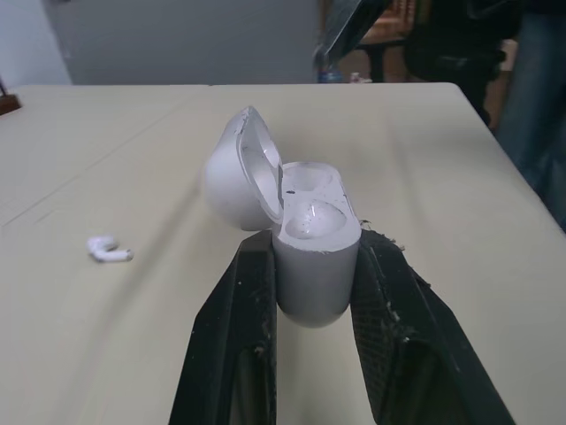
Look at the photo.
Now find how far the point at (258, 248) is from the earbud case located at (310, 221). (in millimetres) Tell me briefly.
Approximately 14 millimeters.
Compared to the point at (258, 248), how much farther from the lens is the point at (149, 312) in millimetres? Answer in a sentence.
It's 100 millimeters farther away.
How far from the point at (68, 173) is the point at (149, 312) in millimetres? Answer in a sentence.
I'd say 226 millimeters.
Compute the depth of the point at (394, 336) in camera coordinates. (in millimetres) Tell me briefly.
Maybe 60 millimeters.
I want to know how far the earbud case located at (310, 221) is from the camera. (in millimetres) Tell me briefly.
Roughly 82 millimeters.
Can you tell how far the point at (68, 173) is from the camera in millimetres? Tell me briefly.
About 334 millimeters.
